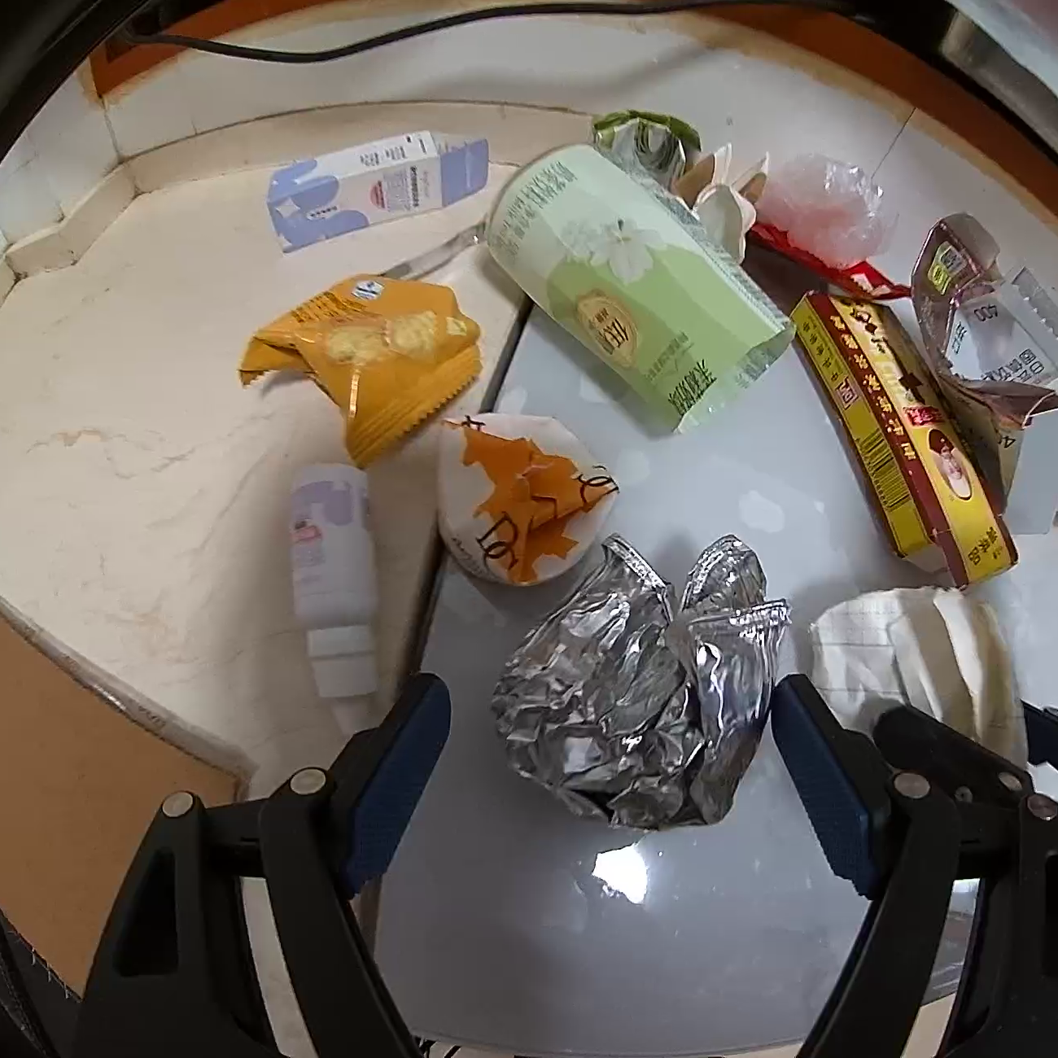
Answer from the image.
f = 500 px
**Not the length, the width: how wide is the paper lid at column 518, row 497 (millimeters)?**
49 millimeters

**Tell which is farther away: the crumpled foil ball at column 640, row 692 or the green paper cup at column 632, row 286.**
the green paper cup

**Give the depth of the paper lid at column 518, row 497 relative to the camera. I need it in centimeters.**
12.8 centimeters

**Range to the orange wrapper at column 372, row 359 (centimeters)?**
12.2 centimeters

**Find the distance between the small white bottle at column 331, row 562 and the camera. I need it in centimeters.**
11.7 centimeters

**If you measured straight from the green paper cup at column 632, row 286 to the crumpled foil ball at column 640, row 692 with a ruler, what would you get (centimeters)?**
11.2 centimeters

